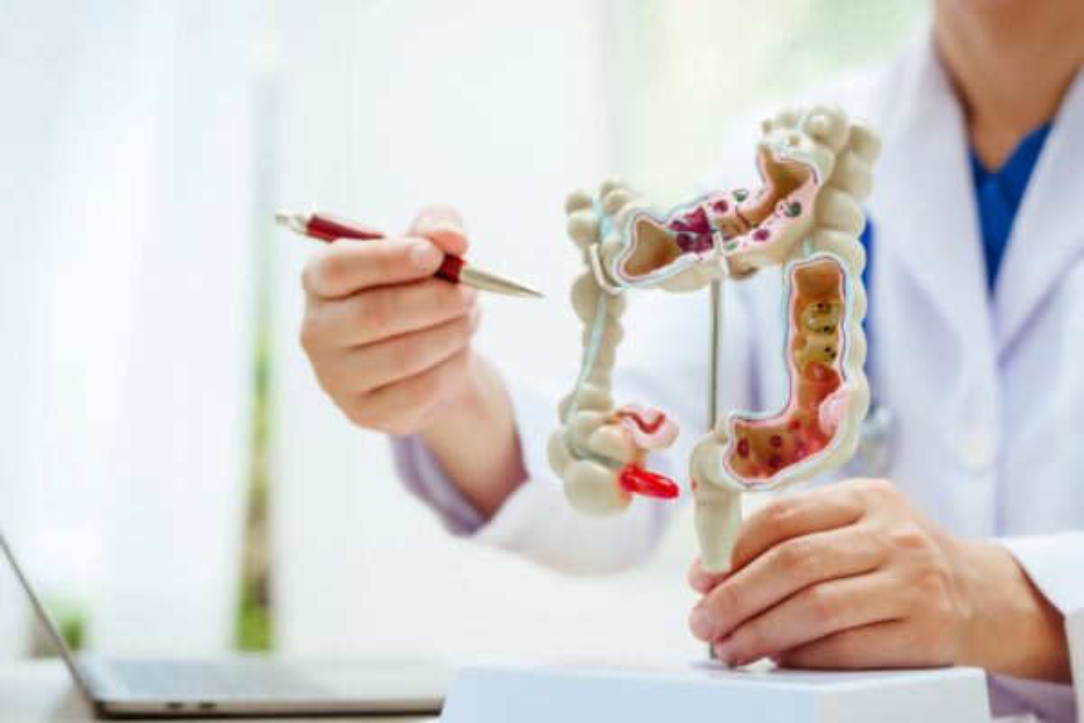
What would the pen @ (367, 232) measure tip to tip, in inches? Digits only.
5

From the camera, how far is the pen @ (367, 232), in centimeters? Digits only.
85

